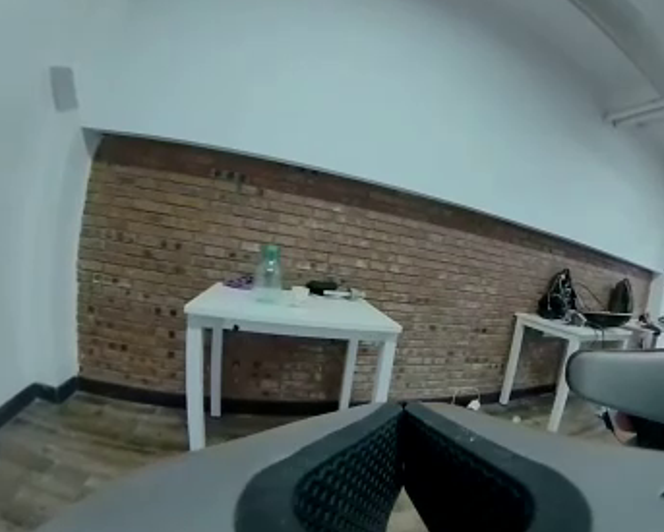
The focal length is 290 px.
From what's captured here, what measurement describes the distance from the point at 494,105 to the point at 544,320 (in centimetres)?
158.1

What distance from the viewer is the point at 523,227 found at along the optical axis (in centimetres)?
180.8

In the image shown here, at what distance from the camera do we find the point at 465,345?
1.881m

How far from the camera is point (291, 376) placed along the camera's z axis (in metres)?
1.671

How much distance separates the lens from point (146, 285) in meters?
1.500

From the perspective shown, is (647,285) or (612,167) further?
(647,285)

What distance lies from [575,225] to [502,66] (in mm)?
1382

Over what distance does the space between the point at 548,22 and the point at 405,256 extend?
2.157 m

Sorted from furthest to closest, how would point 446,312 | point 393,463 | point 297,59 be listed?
point 446,312 > point 297,59 > point 393,463

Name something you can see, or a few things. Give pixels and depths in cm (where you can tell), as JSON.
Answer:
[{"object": "white counter", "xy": [297, 320], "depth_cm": 104.4}, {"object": "clear bottle", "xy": [270, 267]}, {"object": "brick wall", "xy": [150, 264], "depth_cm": 149.7}]

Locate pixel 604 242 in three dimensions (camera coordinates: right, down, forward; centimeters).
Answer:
(243.5, -21.4, 194.2)

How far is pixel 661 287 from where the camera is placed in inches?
87.15

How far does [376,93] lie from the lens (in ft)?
4.863

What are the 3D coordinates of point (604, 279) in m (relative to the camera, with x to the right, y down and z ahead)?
(2.690, 0.146, 2.150)

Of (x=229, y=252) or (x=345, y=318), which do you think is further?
(x=229, y=252)

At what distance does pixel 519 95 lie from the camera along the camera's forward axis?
1.640m

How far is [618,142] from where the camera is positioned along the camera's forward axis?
189.1 centimetres

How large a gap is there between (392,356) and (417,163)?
1.072 metres
